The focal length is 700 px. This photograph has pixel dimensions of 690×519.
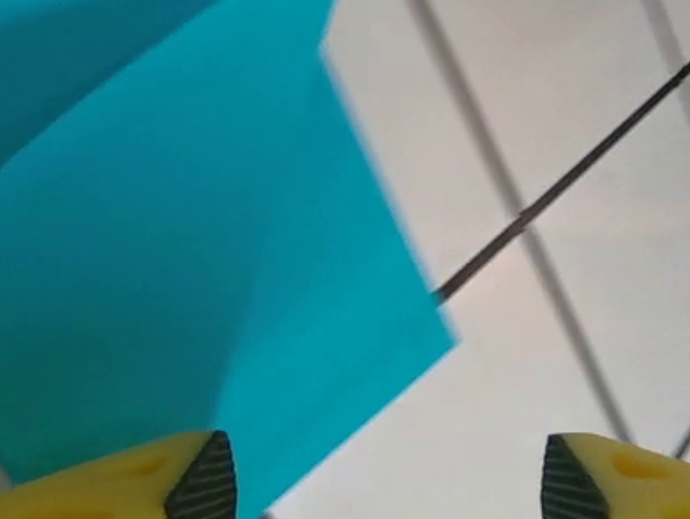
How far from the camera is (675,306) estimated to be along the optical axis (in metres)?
0.228

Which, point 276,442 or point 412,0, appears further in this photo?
point 412,0

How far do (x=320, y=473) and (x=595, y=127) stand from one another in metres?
0.131

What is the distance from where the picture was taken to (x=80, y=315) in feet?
0.405

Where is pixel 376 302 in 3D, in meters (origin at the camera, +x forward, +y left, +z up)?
(0.161, -0.007, -0.010)

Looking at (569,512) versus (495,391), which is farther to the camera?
(495,391)

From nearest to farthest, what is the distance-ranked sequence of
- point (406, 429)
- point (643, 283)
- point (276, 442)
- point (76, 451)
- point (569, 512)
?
point (569, 512), point (76, 451), point (276, 442), point (406, 429), point (643, 283)

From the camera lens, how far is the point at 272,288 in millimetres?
146

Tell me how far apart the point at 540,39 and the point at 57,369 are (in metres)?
0.152

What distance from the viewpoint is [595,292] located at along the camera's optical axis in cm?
20.5

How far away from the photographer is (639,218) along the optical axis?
0.219 meters

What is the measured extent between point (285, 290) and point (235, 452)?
0.109 ft

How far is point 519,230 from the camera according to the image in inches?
7.41

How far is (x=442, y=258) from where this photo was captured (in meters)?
0.173

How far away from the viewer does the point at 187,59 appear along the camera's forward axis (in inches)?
5.31

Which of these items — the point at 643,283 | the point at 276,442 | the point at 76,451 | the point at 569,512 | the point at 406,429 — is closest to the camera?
the point at 569,512

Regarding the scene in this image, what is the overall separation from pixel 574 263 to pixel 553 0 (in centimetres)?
7.8

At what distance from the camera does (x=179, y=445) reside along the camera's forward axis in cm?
8.6

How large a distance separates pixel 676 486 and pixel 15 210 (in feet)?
0.344

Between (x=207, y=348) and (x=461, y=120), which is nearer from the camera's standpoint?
(x=207, y=348)

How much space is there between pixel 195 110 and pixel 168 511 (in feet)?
0.276

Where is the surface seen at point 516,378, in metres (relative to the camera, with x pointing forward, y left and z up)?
(0.185, -0.046, -0.031)

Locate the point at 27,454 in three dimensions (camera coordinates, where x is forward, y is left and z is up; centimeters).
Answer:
(11.9, 5.2, -3.2)
